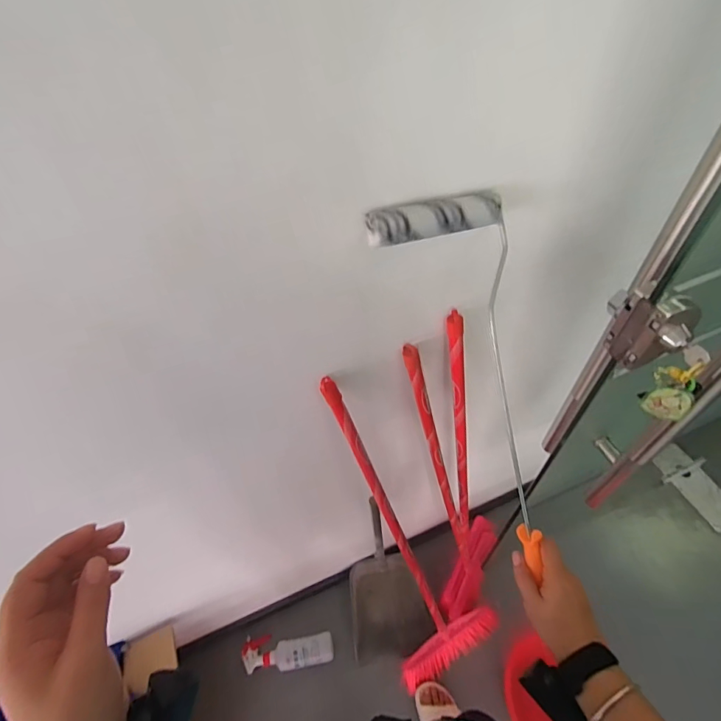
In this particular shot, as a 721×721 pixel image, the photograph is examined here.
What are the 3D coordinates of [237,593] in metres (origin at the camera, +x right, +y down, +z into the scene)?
(-0.330, 0.622, 1.122)

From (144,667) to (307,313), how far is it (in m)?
1.025

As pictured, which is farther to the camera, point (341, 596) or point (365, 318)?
point (341, 596)

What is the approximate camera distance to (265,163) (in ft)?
1.697

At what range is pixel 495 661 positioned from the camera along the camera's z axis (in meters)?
1.249

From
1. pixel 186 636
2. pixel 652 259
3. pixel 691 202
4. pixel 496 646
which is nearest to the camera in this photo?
pixel 691 202

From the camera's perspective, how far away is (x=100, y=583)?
0.923 feet

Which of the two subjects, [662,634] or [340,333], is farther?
[662,634]

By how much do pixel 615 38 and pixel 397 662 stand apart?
5.132 feet

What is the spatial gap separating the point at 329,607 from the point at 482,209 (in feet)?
4.521

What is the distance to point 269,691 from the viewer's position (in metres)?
1.259

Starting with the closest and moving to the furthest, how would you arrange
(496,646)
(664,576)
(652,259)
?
(652,259), (496,646), (664,576)

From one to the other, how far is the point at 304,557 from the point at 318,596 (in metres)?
0.316

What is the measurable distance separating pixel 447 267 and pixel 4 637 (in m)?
0.558

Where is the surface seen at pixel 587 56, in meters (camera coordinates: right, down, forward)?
(0.267, -0.359, 0.495)

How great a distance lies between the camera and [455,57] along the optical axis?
0.525m

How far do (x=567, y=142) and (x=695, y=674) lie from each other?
1.850m

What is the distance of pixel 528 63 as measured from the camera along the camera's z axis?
524 mm

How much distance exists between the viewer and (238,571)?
107.2 cm

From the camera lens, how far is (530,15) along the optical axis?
1.623ft

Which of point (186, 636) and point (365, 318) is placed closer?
point (365, 318)

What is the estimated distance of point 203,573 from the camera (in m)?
1.012

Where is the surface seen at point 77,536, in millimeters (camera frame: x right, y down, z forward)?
(-195, 122, 290)
